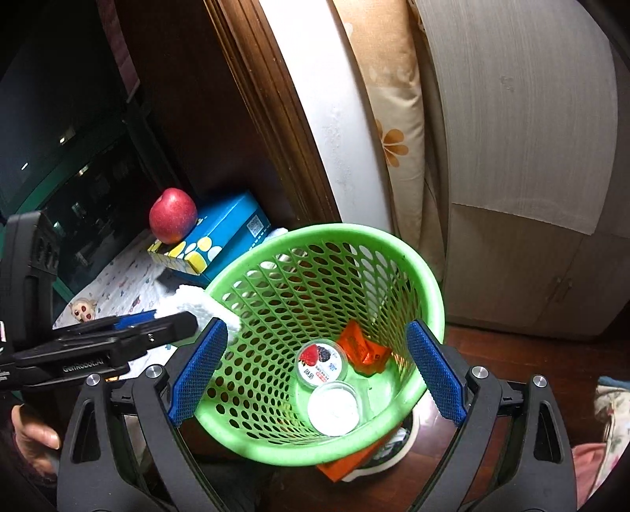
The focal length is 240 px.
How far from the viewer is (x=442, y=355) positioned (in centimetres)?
7.9

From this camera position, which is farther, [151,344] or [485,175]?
[485,175]

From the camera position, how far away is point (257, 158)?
1.074 feet

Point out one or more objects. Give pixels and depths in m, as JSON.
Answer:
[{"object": "dark wood floor", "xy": [508, 355], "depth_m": 0.576}]

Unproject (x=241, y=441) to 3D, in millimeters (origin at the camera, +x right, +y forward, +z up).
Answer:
(-57, 138, -143)

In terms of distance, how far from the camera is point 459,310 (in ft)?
2.165

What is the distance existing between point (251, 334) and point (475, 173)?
18.76 inches

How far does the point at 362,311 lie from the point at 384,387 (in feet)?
0.453

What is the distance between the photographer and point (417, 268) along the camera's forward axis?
0.689 feet

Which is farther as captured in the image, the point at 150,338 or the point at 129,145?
the point at 129,145

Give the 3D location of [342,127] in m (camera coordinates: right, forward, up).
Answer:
(0.053, 0.459, 0.267)

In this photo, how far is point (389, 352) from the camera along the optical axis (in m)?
0.351

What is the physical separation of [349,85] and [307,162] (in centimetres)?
27.6

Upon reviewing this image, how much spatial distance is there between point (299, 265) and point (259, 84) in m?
0.255

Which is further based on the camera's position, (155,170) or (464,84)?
(155,170)

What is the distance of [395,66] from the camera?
362 millimetres

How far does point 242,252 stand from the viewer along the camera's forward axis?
37.7cm

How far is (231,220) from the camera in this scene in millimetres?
350
